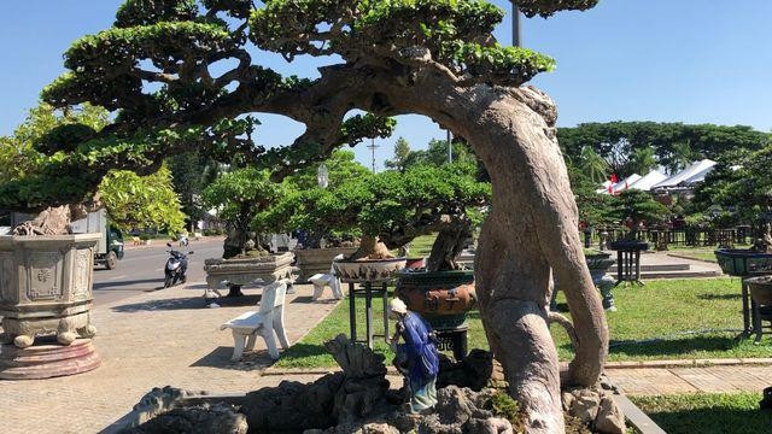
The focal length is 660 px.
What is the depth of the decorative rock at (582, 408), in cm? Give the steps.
Opposite edges: (585, 388), (585, 422)
Physical size ≈ 24.5 cm
Size in the image = 422 − 388 = 34 px
Distance = focal length × physical size / size in the image = 660 × 24.5 / 34 = 475.6 cm
